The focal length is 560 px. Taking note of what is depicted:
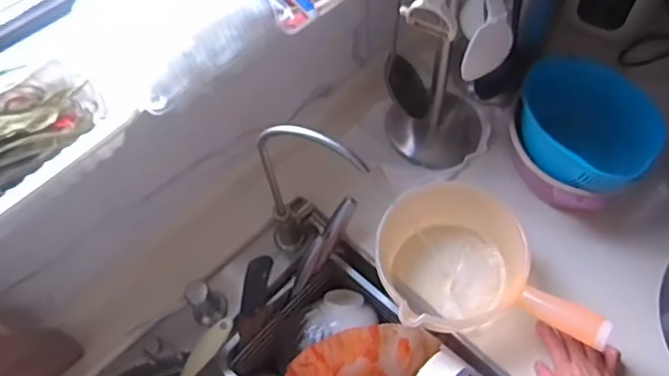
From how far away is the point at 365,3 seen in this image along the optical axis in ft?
2.606

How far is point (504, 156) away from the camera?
2.700ft

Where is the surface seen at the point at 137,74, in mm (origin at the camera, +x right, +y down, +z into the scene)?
(-190, -112, 589)

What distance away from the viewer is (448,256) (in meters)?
0.739

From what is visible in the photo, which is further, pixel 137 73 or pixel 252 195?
pixel 252 195

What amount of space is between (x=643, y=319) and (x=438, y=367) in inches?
11.60

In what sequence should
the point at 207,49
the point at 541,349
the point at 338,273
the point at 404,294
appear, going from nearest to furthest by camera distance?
the point at 207,49, the point at 541,349, the point at 404,294, the point at 338,273

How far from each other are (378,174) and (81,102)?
38.6 cm

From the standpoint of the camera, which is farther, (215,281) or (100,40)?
(215,281)

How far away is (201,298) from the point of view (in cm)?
71.2

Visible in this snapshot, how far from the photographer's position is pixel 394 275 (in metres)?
0.744

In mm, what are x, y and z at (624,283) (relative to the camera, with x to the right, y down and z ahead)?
(409, 135, 739)

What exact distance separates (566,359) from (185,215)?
541 millimetres

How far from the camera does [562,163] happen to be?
69.5 cm

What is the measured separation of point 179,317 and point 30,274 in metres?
0.172

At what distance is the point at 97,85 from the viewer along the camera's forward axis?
58.4 centimetres

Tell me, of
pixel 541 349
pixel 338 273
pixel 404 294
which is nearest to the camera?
pixel 541 349

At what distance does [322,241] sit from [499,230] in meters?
0.234

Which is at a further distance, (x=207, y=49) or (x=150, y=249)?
(x=150, y=249)

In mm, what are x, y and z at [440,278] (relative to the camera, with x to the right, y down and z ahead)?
(143, 122, 733)

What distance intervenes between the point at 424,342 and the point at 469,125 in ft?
1.126

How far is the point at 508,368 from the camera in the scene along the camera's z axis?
686 millimetres

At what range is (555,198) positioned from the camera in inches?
28.43
